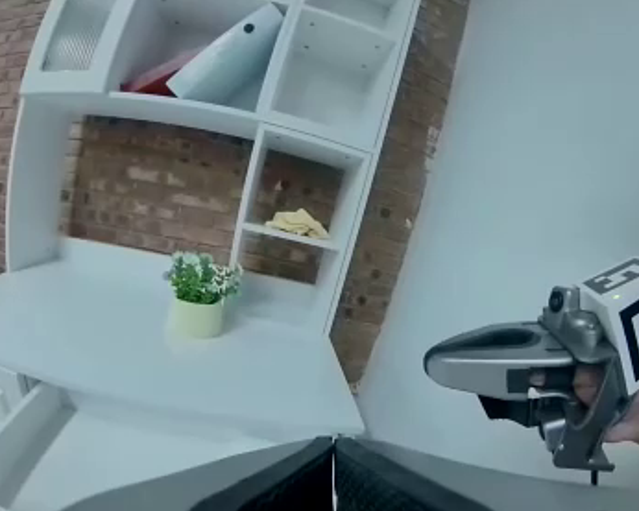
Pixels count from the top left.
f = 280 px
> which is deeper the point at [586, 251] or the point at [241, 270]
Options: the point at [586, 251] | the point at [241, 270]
the point at [241, 270]
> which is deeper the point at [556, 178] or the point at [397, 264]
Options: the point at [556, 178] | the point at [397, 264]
the point at [397, 264]
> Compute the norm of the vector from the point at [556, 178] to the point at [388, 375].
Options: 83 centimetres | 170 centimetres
83 centimetres
